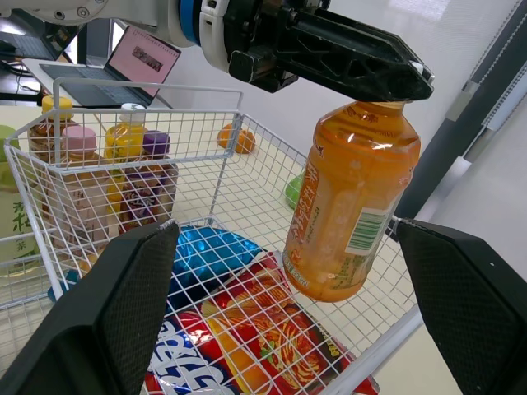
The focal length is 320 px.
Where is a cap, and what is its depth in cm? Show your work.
Position in the image: (79, 137)
Endpoints: (79, 126), (79, 152)
Apparent size = 152 - 126 = 26 px
Actual size ≈ 2.4 cm
Distance = focal length · actual size / apparent size = 320 · 2.4 / 26 = 29.5 cm
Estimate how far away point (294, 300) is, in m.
0.320
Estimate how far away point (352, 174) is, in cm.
16.3
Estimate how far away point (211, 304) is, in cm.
30.5
